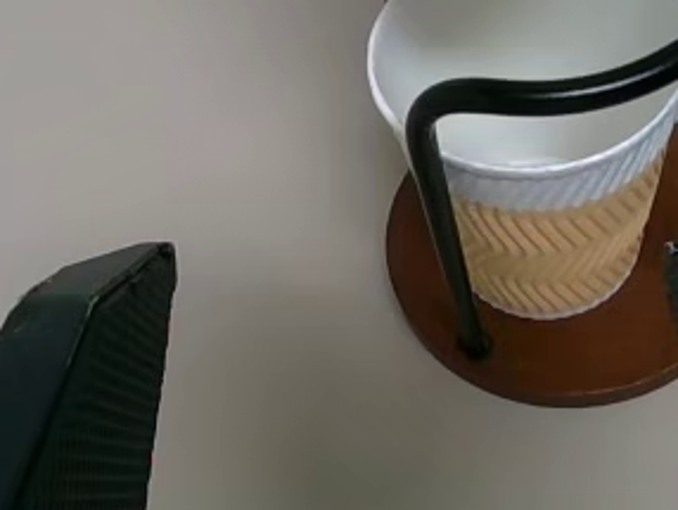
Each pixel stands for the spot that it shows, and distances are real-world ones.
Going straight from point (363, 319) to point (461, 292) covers 2.4 inches.
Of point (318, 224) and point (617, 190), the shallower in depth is point (617, 190).
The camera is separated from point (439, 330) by 10.7 inches.
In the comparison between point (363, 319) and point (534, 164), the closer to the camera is point (534, 164).
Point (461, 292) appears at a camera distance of 9.1 inches.
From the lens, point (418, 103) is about 6.9 inches away.
